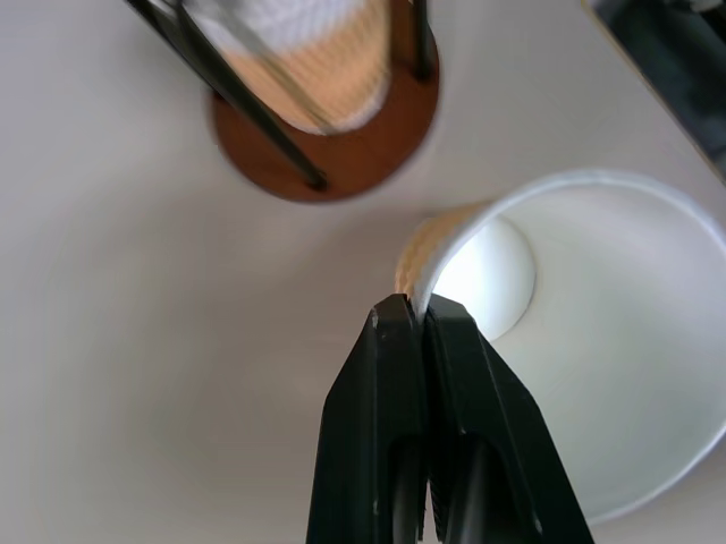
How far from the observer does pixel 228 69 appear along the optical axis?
11.1 cm

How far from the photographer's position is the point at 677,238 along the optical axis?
8.9 cm

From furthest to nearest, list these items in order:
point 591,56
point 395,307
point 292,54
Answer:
1. point 591,56
2. point 292,54
3. point 395,307

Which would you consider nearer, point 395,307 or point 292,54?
point 395,307

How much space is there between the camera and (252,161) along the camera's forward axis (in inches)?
7.59

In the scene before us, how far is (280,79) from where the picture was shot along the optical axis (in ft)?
0.47

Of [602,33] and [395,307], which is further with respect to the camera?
[602,33]

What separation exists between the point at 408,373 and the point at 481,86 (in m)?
0.16

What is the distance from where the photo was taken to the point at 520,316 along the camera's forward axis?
0.15m

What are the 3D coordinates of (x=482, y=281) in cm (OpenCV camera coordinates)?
(4.2, 0.3, 15.7)

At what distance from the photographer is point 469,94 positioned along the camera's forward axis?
190 mm

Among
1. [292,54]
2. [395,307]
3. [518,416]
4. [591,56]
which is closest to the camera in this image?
[518,416]

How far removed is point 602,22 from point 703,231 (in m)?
0.15

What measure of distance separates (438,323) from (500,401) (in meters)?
0.02

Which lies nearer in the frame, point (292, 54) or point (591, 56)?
point (292, 54)

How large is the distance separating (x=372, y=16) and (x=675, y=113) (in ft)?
0.45

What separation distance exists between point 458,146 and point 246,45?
9.9 centimetres

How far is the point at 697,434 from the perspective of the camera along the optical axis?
9.0 centimetres

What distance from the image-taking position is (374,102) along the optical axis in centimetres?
18.6

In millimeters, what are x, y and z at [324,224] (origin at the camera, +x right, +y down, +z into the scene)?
(-16, -21, 192)

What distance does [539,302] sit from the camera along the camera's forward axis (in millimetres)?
149

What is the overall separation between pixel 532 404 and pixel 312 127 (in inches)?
5.97

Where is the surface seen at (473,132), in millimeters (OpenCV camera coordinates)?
(47, -60, 189)
